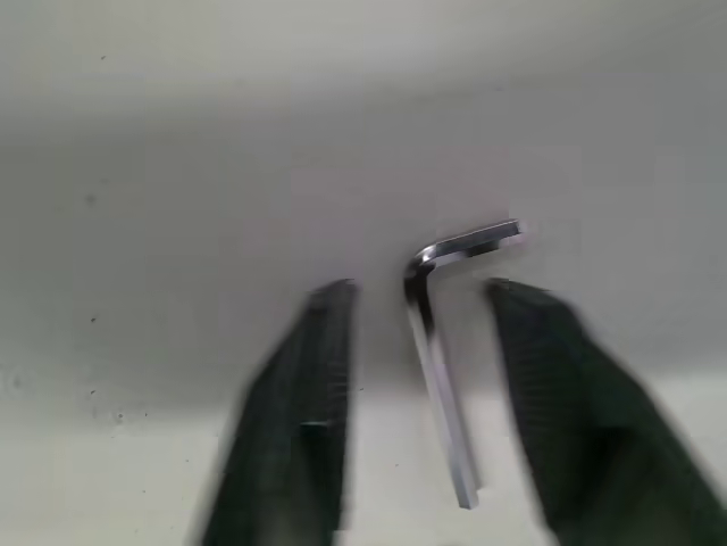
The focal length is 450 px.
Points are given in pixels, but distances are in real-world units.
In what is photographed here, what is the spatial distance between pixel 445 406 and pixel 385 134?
68 mm

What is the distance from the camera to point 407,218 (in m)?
0.108

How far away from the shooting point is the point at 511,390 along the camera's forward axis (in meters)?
0.089

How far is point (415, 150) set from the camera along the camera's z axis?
10.7 centimetres

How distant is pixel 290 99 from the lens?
0.346ft

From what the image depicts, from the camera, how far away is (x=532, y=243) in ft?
0.353

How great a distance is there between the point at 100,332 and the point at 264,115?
0.236ft

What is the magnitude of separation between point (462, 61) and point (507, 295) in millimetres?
55

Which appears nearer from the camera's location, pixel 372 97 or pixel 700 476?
pixel 700 476

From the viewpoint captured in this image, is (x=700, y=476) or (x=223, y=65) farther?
(x=223, y=65)

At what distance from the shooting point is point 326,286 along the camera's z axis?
111mm

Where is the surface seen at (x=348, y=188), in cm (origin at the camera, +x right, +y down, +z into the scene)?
(-0.2, -2.0, 10.9)

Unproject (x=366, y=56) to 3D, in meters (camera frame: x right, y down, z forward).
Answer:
(0.002, -0.050, 0.103)

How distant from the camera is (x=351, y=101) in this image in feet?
0.346

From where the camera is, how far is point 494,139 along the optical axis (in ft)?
0.346

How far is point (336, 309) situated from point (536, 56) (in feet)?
0.246

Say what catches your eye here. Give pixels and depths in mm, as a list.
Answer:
- loose hex key (436,341): 110 mm
